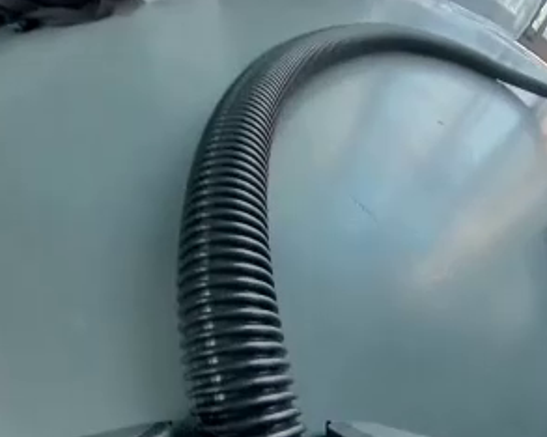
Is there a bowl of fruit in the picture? No, there is no bowl of fruit in the picture.
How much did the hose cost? Can't tell from the photo.
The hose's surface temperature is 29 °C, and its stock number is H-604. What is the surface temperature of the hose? The hose's surface temperature is 29 °C.
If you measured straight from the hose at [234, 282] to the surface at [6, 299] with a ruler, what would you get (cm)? 11.5 cm
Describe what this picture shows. A dark, ribbed hose curves across a smooth, shiny grey-green surface, with a bit of dark material in the top left corner.
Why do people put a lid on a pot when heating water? A lid keeps the heat in, so the water boils sooner.
